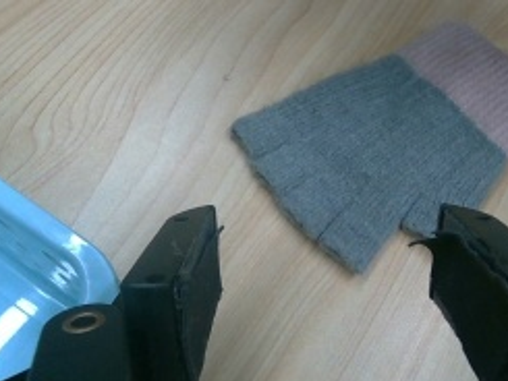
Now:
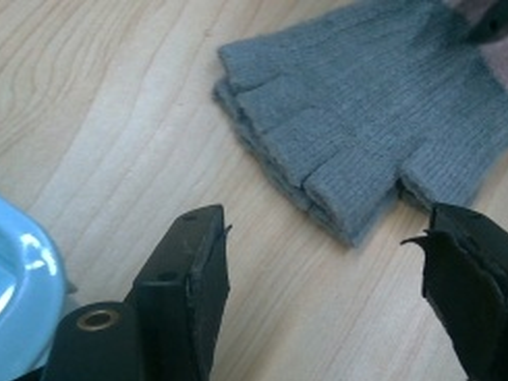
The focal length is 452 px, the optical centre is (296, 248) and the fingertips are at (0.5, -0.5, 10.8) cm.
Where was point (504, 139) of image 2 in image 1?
[493, 178]
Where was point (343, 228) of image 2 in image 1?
[349, 256]
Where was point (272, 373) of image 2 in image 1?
out of view
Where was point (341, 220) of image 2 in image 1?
[347, 249]
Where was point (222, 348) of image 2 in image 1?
[237, 365]
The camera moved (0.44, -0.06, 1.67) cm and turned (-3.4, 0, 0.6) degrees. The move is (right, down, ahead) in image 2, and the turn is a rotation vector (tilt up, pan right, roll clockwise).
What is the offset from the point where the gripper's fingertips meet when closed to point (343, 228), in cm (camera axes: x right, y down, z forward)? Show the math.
In image 1: (349, 256)
Lens distortion: small
Without the rotation = (349, 256) rotated by (3.4, 0, -0.6) degrees = (349, 229)
Disparity in x = 349 − 343 = 6 px, too small to triangulate
Estimated depth ≈ 18.1 cm
Right of the camera = (x − centre x) × depth / focal length = (343 − 296) × 18.1 / 452 = 1.9 cm
Down from the camera = (y − centre y) × depth / focal length = (228 − 248) × 18.1 / 452 = -0.8 cm
From the fingertips = (right, down, depth) − fingertips = (1.9, -0.8, 18.1) − (0.5, -0.5, 10.8) = (1.4, -0.3, 7.3) cm
Between the fingers? no
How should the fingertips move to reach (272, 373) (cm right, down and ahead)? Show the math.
In image 1: out of view, so can't triangulate
Estimated depth ≈ 16.6 cm
Right of the camera = (x − centre x) × depth / focal length = (272 − 296) × 16.6 / 452 = -0.9 cm
Down from the camera = (y − centre y) × depth / focal length = (373 − 248) × 16.6 / 452 = 4.6 cm
From the fingertips = (right, down, depth) − fingertips = (-0.9, 4.6, 16.6) − (0.5, -0.5, 10.8) = (-1.4, 5.1, 5.8) cm
Between the fingers? no
